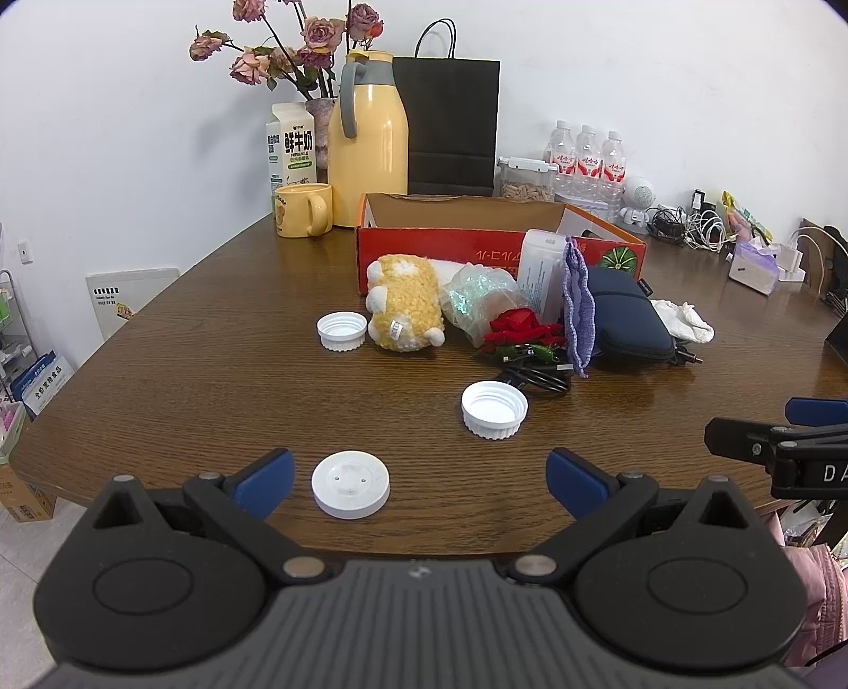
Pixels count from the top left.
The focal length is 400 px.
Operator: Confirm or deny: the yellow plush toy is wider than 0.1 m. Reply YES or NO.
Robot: NO.
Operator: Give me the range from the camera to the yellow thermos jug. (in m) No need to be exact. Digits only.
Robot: 0.55
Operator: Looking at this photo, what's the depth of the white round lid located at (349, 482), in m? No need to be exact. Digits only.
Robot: 0.19
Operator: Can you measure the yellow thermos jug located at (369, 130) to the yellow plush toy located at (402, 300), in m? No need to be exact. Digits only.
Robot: 0.42
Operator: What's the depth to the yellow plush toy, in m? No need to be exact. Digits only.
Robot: 0.28
